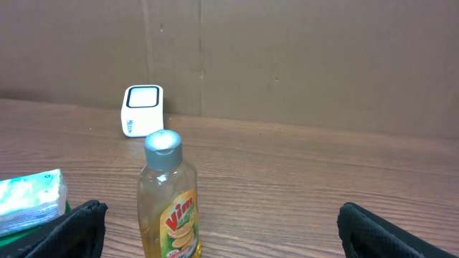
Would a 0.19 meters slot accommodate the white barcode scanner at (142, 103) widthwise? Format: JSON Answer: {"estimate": true}
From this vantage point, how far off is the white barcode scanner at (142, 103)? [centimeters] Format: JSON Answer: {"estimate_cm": 53.3}
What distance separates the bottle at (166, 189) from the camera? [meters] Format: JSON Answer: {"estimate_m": 0.198}
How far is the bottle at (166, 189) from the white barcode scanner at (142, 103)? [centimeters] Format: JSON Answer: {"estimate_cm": 38.0}
